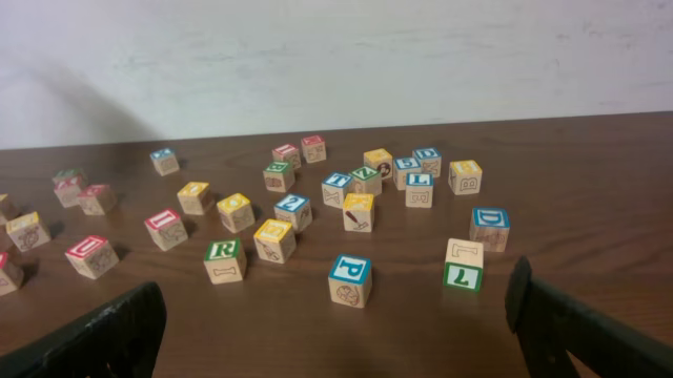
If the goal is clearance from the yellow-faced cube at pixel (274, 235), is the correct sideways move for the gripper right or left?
right
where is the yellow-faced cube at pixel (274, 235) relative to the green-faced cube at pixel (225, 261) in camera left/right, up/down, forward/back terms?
right: 43 mm, up: 22 mm and forward: 17 mm
